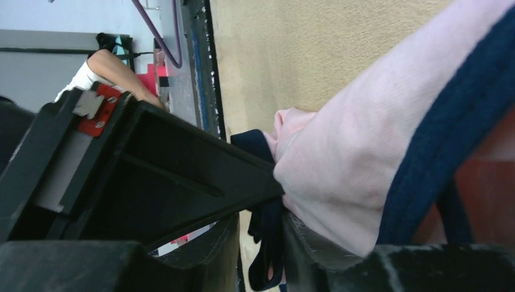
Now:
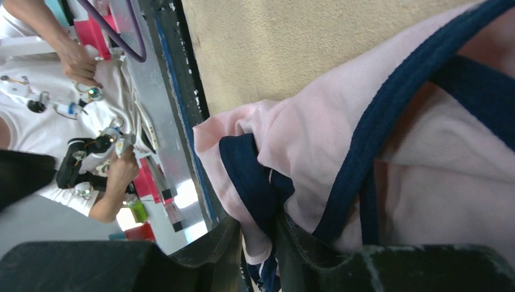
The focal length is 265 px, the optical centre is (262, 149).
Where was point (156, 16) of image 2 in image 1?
[193, 25]
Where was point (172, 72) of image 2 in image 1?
[199, 70]
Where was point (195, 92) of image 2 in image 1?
[212, 73]
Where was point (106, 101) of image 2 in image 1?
hidden
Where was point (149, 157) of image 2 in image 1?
hidden
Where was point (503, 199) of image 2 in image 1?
out of view
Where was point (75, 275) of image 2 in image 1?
on the gripper
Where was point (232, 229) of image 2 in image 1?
on the gripper
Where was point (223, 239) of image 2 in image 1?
on the gripper
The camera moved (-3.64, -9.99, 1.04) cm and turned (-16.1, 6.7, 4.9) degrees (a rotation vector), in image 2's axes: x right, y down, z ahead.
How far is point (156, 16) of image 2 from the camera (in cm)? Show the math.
In image 1: (193, 25)
Lens distortion: small
Corrected for the turn = (193, 25) rotated by (16.1, -6.7, -4.9) degrees = (123, -82)
Disparity in y = -82 - 16 = -98 px
Pixels from centre = -82 - 149 = -231 px
Depth = (focal length * move down - pixels from centre * move ahead) / disparity = (265 * (-9.99) - (-231) * 1.04) / (-98) = (-2647.35 - (-240.24)) / (-98) = -2407.11 / (-98) = 24.6 cm
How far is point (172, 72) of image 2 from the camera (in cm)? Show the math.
In image 1: (199, 70)
Lens distortion: small
Corrected for the turn = (199, 70) rotated by (16.1, -6.7, -4.9) degrees = (142, -18)
Disparity in y = -18 - 72 = -90 px
Pixels from centre = -18 - 149 = -167 px
Depth = (focal length * move down - pixels from centre * move ahead) / disparity = (265 * (-9.99) - (-167) * 1.04) / (-90) = (-2647.35 - (-173.68)) / (-90) = -2473.67 / (-90) = 27.5 cm
